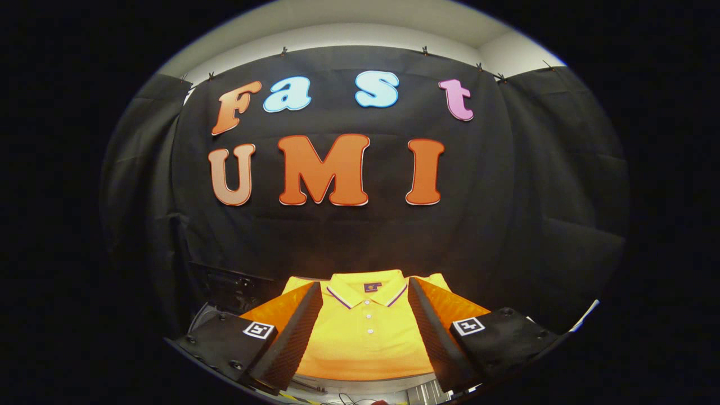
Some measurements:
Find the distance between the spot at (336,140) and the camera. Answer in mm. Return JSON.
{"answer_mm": 691}

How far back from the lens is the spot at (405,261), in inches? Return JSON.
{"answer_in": 31.7}

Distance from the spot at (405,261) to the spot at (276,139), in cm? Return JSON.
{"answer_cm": 86.6}

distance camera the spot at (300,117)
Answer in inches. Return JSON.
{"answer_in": 26.1}

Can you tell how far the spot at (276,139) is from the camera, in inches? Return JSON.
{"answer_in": 26.5}

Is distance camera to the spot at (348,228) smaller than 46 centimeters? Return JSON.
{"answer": false}

